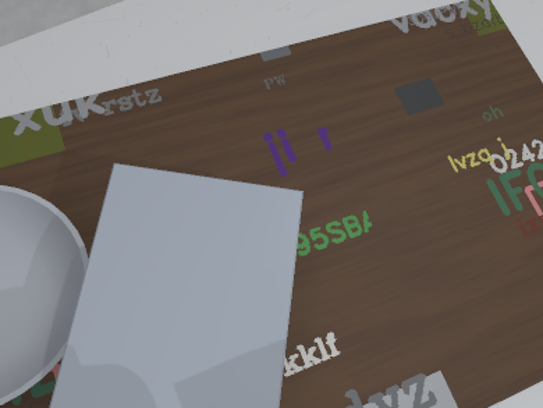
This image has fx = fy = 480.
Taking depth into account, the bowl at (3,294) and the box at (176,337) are 0.136 meters apart.
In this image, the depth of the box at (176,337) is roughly 0.191 meters.
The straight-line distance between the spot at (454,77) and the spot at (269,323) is 0.255 meters.
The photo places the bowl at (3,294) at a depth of 0.272 meters.
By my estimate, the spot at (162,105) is 0.329 meters from the camera.
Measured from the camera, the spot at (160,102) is 0.329 meters away.
